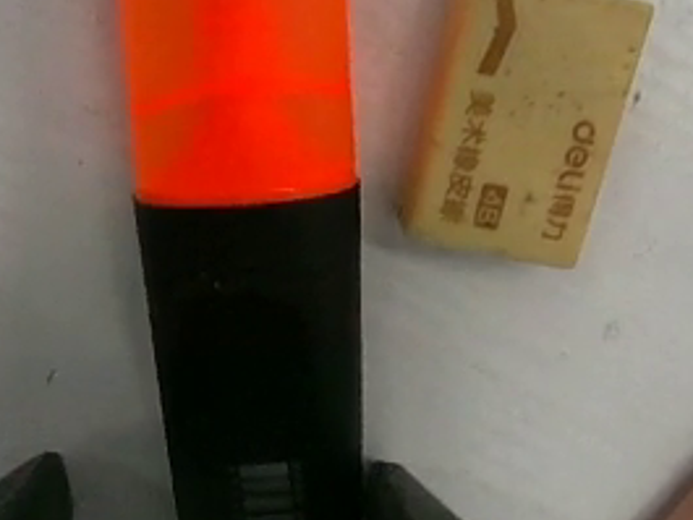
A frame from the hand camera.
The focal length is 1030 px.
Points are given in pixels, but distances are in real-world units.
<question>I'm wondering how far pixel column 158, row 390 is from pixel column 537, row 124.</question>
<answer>6.2 cm</answer>
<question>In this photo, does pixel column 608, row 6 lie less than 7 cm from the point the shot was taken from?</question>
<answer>no</answer>
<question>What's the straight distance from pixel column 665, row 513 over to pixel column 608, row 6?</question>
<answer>7.6 cm</answer>
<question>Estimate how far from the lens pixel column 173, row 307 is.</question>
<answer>12.3 cm</answer>
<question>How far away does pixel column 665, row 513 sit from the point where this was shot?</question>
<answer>15.5 cm</answer>
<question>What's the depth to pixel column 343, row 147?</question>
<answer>12.3 cm</answer>
